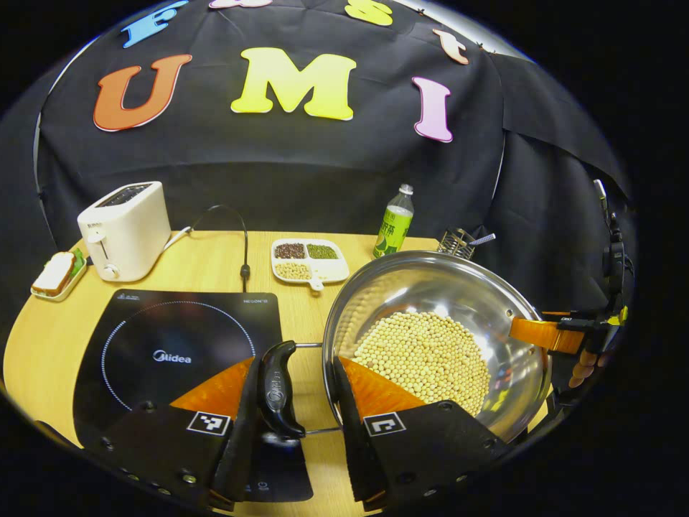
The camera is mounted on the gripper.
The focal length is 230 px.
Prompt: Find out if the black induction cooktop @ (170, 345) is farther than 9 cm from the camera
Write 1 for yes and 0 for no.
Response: 1

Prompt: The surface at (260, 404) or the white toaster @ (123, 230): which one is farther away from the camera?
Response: the white toaster @ (123, 230)

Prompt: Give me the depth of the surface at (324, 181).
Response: 63.2 cm

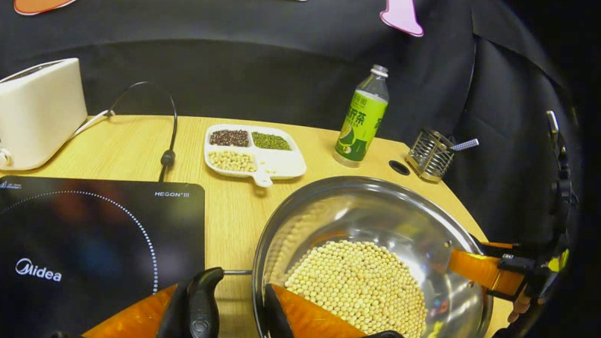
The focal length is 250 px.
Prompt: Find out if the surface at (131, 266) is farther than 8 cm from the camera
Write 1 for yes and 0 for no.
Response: 1

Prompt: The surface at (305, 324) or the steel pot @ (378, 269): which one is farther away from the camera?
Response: the steel pot @ (378, 269)

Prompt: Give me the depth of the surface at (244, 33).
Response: 47.4 cm

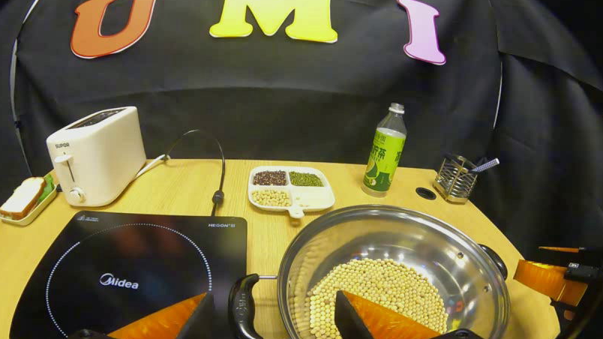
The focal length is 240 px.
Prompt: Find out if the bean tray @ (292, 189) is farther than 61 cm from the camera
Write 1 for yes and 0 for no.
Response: 0

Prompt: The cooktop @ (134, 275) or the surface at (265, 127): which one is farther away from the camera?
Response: the surface at (265, 127)

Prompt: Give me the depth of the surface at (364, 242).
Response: 29.3 cm

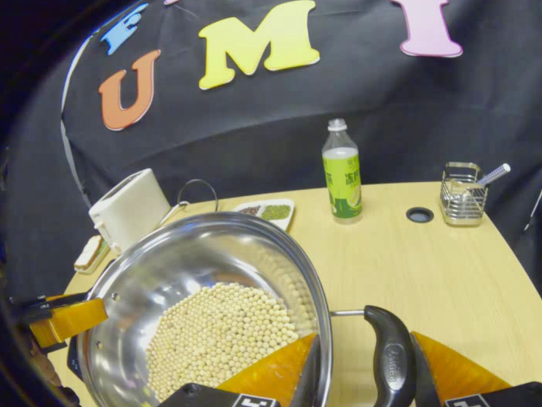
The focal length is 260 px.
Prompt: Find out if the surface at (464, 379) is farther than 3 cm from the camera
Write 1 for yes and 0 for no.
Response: 1

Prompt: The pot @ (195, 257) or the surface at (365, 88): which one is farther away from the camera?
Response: the surface at (365, 88)

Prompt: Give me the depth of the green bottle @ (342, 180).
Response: 41.9 cm

